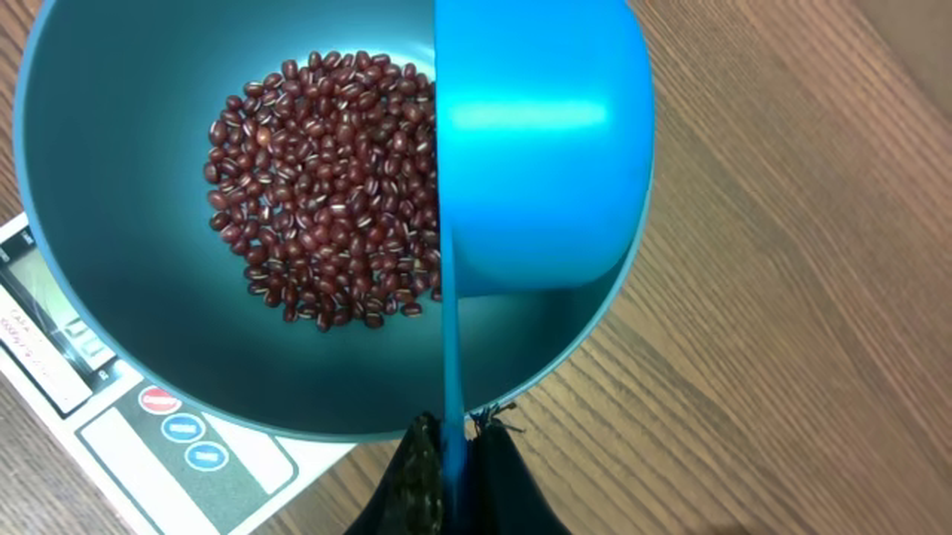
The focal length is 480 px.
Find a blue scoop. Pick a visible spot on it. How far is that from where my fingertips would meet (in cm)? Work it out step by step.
Where the fingertips would meet: pixel (471, 442), depth ~ 9.5 cm
Blue scoop: pixel (543, 73), depth ~ 9.3 cm
Ahead = object depth - fingertip depth = 9.3 - 9.5 = -0.2 cm
Right of the fingertips ~ 1.4 cm
Down from the fingertips ~ -7.2 cm
Straight-line distance = sqrt(ahead**2 + right**2 + down**2) = sqrt((-0.2)**2 + 1.4**2 + (-7.2)**2) = 7.3 cm
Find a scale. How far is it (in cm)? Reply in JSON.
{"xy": [197, 476], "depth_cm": 18.7}
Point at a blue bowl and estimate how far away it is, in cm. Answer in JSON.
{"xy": [134, 67], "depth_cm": 14.5}
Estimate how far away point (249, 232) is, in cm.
17.7
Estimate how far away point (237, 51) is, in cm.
17.5
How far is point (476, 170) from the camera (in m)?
0.094
